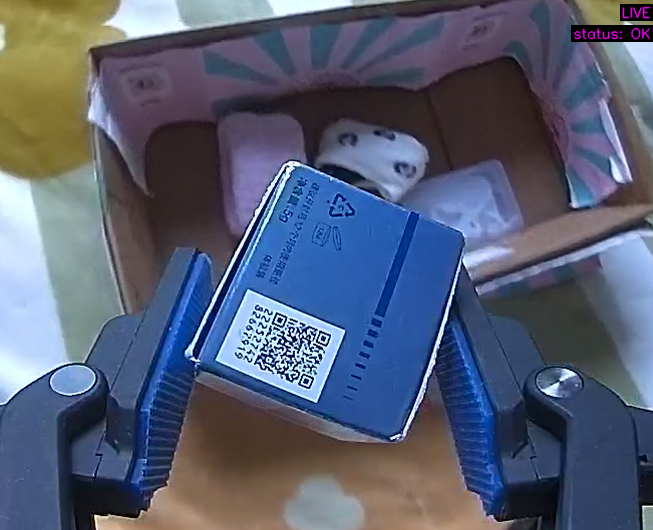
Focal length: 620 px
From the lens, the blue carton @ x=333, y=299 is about 9.7 cm away.
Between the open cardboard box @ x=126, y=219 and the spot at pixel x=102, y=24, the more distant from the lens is the spot at pixel x=102, y=24.
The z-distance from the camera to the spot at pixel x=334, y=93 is 42.6 cm.
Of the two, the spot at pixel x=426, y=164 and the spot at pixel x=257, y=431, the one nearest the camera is the spot at pixel x=257, y=431.
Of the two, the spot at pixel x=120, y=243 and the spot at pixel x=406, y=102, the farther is the spot at pixel x=406, y=102.
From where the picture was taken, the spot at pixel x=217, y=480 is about 35.5 cm away.
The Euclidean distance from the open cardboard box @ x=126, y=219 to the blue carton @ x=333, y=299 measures 26.3 cm.
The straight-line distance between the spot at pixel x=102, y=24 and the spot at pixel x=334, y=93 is 19.5 cm.
